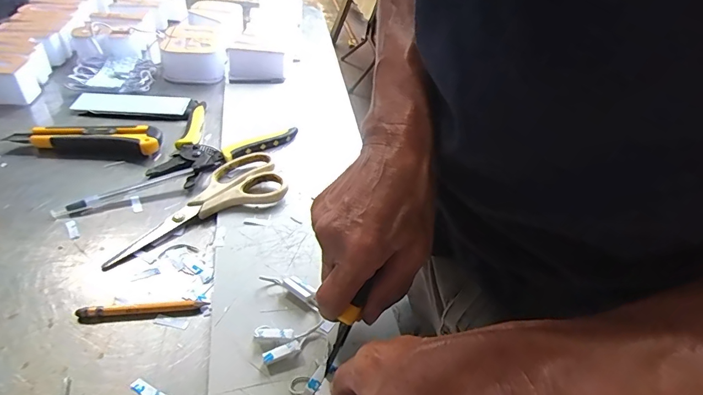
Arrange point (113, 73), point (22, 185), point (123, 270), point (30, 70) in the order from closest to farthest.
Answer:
point (123, 270) → point (22, 185) → point (30, 70) → point (113, 73)

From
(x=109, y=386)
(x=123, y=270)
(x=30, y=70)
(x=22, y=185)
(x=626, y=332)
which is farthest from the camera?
(x=30, y=70)

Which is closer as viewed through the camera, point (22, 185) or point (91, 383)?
point (91, 383)

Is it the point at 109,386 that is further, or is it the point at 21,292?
the point at 21,292

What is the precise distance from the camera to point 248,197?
1.364 feet

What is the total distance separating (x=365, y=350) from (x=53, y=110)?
532mm

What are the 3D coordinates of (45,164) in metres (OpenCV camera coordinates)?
(-0.320, -0.035, 0.444)

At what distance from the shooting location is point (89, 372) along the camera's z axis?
28.3 cm

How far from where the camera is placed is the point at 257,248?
37.7 centimetres

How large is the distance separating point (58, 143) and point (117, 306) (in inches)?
9.51

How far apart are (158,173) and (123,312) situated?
17.2 centimetres

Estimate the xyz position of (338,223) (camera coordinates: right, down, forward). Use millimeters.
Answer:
(-8, 16, 268)

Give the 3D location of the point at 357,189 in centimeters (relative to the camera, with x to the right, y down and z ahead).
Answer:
(0.4, -0.5, 27.9)

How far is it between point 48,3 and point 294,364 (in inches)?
28.97

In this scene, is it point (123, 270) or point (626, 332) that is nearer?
point (626, 332)

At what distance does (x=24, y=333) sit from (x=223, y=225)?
0.162 meters

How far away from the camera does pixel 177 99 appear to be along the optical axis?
1.839ft

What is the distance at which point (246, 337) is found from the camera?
30.9cm

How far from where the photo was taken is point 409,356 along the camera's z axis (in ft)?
0.673

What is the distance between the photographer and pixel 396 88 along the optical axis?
0.304 meters

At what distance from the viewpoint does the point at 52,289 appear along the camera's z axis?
32.8 centimetres

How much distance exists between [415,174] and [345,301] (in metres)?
0.094

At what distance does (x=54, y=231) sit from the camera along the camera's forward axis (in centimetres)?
37.5
